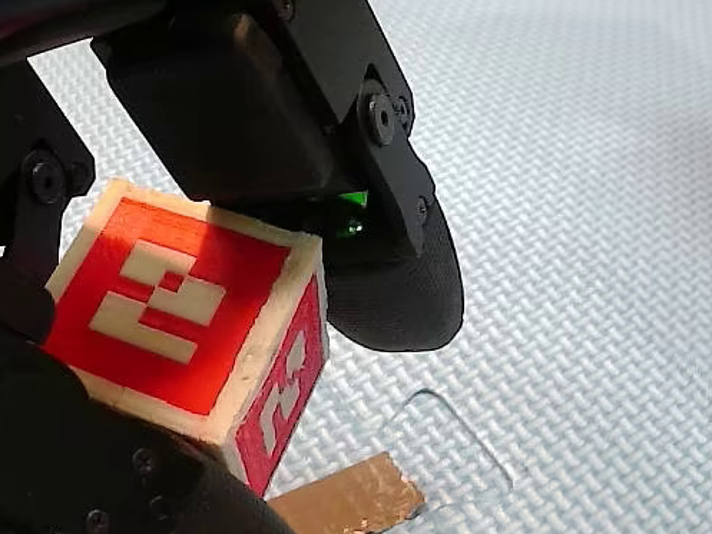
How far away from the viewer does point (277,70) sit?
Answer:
Approximately 11.0 cm.
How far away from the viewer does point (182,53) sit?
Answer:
Approximately 10.7 cm.
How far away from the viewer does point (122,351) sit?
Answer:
Approximately 11.4 cm.
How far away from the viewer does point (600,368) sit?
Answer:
Approximately 21.7 cm.
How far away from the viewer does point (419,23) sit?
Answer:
Approximately 34.1 cm.
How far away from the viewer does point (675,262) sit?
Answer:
Approximately 24.5 cm.
